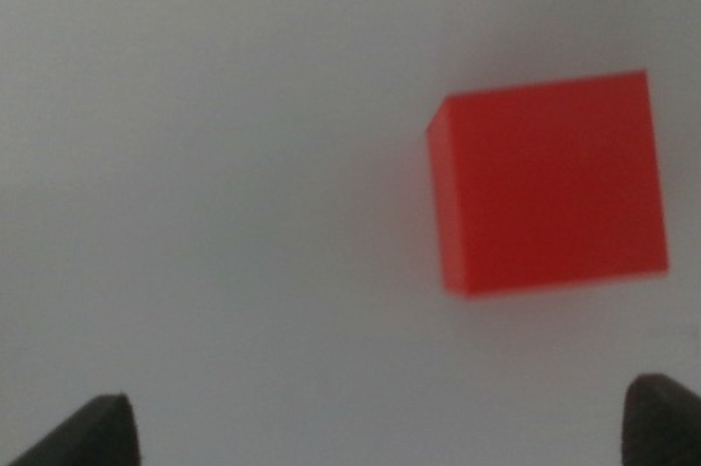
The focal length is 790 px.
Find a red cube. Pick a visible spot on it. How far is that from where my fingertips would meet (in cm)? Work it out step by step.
Where the fingertips would meet: pixel (398, 434), depth ~ 11.9 cm
Red cube: pixel (551, 184), depth ~ 20.1 cm
Forward = object depth - fingertip depth = 20.1 - 11.9 = 8.2 cm
Right of the fingertips ~ 4.1 cm
Down from the fingertips ~ -4.4 cm
Total distance = sqrt(forward**2 + right**2 + down**2) = sqrt(8.2**2 + 4.1**2 + (-4.4)**2) = 10.2 cm
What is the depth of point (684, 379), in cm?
24.9
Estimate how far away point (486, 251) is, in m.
0.20
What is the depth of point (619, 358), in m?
0.25
